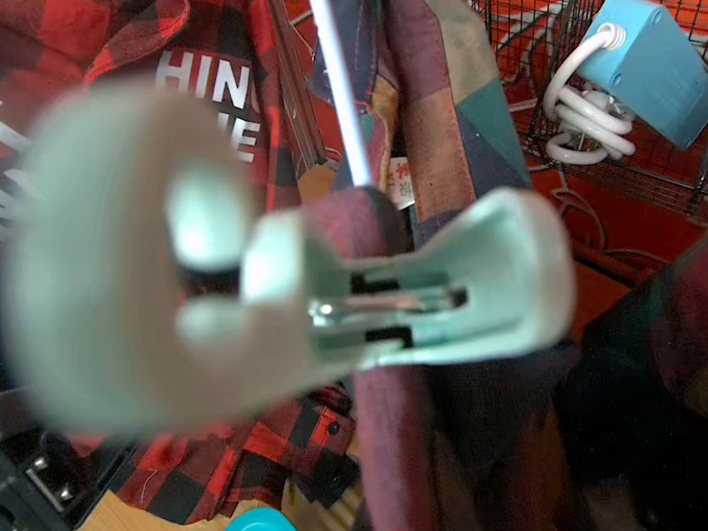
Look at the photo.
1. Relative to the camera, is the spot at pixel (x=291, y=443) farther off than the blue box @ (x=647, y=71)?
yep
